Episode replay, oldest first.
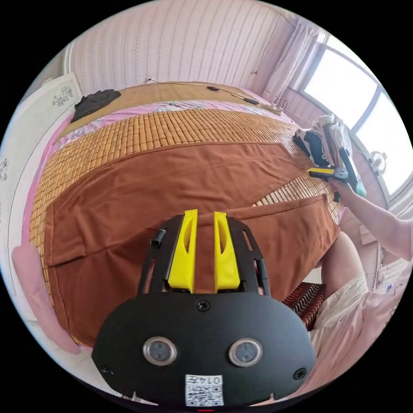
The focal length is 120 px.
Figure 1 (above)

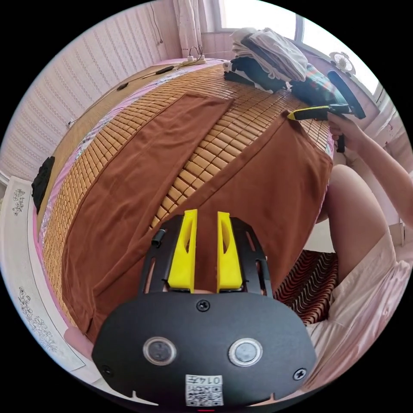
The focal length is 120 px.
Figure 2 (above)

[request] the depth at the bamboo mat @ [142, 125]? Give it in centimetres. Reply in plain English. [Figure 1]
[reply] The camera is 44.7 cm from the bamboo mat @ [142, 125].
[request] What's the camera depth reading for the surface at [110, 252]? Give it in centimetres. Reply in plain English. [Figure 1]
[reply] About 19.9 cm.
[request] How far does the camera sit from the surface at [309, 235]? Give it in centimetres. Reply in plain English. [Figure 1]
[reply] Roughly 35.6 cm from the viewpoint.
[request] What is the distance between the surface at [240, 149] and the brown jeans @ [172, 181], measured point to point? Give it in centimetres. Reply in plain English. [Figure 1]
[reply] About 33.9 cm apart.
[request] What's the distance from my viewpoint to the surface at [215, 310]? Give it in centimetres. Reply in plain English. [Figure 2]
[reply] 4.4 cm or so.
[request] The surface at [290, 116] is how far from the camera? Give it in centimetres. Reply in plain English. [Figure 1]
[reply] About 116.7 cm.
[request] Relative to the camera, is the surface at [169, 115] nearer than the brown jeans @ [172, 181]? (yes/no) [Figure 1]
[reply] no
